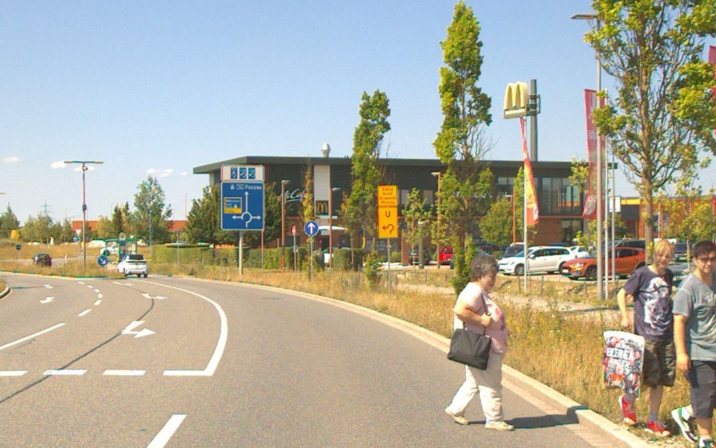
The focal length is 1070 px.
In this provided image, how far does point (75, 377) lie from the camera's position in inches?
495

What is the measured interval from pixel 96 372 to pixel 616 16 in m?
7.40

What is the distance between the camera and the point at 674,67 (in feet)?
42.2

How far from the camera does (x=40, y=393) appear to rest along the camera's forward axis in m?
11.1

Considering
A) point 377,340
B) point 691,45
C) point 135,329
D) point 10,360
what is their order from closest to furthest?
1. point 691,45
2. point 10,360
3. point 377,340
4. point 135,329

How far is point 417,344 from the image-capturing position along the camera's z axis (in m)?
18.2

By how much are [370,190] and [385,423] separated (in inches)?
973

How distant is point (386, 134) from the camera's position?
3472 centimetres

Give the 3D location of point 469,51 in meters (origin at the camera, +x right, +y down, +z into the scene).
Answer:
(2.38, -3.54, 23.41)

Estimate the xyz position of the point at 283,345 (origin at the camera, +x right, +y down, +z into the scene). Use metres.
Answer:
(-1.22, 1.90, 17.41)

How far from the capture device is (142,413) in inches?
388

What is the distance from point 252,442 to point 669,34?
277 inches

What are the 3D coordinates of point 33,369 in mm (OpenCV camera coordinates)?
(-4182, 1788, 13464)

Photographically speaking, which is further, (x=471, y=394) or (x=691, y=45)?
(x=691, y=45)

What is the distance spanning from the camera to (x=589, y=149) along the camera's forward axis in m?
34.8

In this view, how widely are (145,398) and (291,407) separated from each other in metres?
1.64

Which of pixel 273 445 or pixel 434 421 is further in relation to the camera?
pixel 434 421

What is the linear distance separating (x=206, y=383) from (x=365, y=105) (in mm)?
23110

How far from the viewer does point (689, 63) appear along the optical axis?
42.7 feet

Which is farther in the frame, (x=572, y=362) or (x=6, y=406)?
(x=572, y=362)

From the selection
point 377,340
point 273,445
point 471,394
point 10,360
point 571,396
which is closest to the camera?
point 273,445

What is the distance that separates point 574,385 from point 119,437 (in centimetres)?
526

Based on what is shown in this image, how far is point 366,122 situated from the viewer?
34302mm
